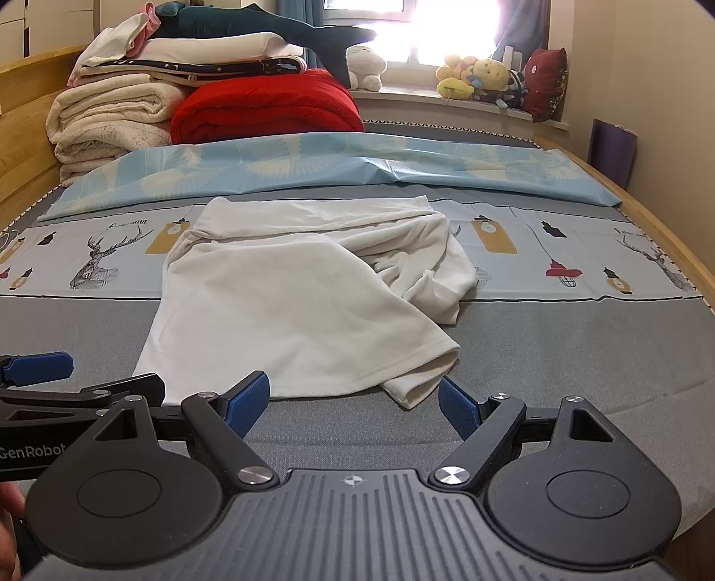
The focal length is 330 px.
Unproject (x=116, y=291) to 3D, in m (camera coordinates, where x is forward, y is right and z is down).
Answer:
(0.452, -0.393, -0.017)

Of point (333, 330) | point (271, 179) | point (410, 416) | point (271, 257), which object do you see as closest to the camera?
point (410, 416)

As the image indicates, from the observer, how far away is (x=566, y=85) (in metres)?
1.050

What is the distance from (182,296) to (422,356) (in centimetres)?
33.2

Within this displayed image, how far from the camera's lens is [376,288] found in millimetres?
365

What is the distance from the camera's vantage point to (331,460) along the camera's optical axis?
27.7cm

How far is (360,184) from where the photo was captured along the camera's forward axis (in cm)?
75.7

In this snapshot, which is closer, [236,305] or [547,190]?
[236,305]

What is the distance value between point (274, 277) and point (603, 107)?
64.59 inches

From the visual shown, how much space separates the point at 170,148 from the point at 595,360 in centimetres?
111.8

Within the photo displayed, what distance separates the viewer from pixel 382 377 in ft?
1.078

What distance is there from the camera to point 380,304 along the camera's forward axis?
0.359m

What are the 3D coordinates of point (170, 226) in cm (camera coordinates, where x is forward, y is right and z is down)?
(61.4, -38.8, -15.7)

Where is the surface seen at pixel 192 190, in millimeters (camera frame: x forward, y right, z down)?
(732, -405, -277)

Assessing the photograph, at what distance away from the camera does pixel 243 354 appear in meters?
0.358

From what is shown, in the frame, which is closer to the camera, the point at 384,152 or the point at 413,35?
the point at 384,152

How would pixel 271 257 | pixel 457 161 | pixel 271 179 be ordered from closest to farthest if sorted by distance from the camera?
1. pixel 271 257
2. pixel 271 179
3. pixel 457 161

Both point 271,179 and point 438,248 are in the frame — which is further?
point 271,179

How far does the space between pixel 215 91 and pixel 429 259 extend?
0.804 meters

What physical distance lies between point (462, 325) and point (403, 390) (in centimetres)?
14.0

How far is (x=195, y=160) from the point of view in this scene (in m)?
0.820

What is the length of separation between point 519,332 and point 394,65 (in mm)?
1996

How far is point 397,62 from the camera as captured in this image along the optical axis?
1.734m
